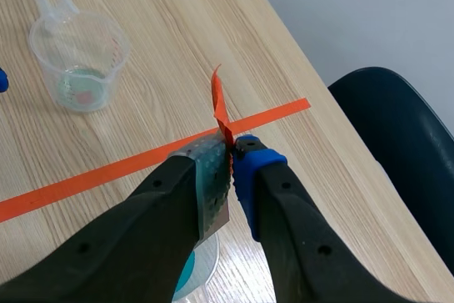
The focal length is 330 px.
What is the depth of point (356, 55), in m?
1.17
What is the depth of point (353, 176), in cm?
53.1
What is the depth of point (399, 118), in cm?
57.8
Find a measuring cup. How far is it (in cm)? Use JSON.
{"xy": [81, 48], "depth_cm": 42.6}
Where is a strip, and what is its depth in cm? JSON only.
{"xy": [40, 197], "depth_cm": 33.4}
